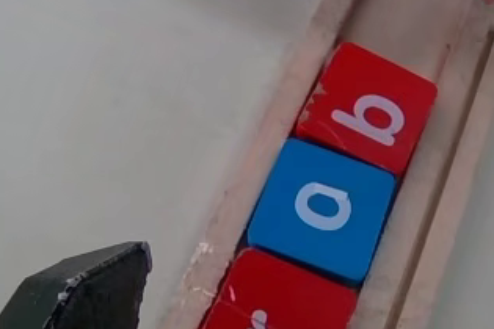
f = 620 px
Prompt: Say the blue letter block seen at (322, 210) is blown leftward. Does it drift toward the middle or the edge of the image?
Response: the middle

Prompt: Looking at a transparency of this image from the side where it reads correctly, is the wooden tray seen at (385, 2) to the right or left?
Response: right

